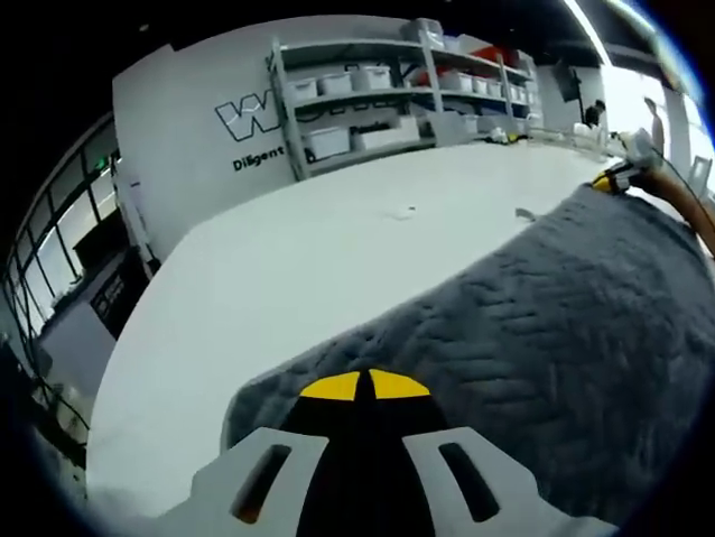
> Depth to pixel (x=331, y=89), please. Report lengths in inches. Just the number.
65.4
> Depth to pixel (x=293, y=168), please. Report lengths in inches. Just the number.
89.1
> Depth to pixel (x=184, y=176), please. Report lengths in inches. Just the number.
68.7
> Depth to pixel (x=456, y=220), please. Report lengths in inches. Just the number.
10.5
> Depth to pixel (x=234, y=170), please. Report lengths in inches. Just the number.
79.3
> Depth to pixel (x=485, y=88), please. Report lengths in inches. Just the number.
83.8
